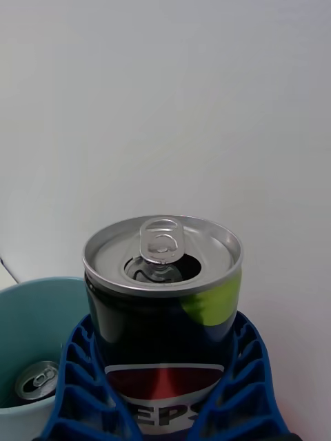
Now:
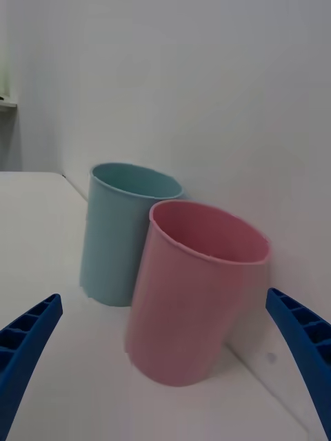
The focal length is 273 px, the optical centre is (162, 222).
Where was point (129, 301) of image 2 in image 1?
out of view
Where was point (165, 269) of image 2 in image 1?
out of view
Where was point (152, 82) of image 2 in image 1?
[50, 138]
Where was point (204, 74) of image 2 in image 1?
[111, 117]
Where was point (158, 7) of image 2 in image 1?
[28, 26]
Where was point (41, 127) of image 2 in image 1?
out of view
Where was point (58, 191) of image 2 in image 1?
out of view
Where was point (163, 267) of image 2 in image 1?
out of view
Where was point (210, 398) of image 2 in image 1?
out of view
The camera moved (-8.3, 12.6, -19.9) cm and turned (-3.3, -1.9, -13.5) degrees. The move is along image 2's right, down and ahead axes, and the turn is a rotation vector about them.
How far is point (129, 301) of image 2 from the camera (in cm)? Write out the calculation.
Same point in image 1: out of view, so can't triangulate
Estimated depth ≈ 49.9 cm
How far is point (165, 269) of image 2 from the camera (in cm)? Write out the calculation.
Same point in image 1: out of view, so can't triangulate
Estimated depth ≈ 32.5 cm
